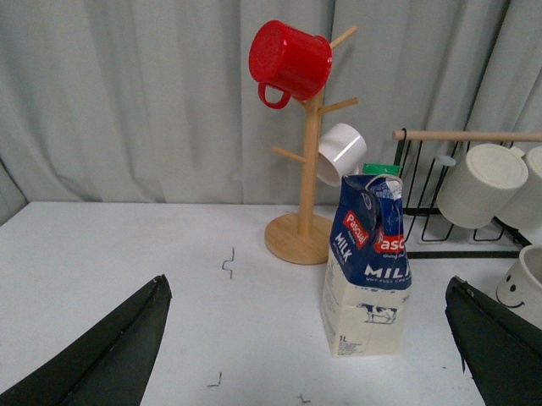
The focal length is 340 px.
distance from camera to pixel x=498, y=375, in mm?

80

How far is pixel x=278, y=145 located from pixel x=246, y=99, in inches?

3.5

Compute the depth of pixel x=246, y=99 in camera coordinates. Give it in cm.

49.4

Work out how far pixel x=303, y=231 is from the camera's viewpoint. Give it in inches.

20.6

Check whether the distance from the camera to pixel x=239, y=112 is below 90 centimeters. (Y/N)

Y

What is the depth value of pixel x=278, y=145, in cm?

54.4

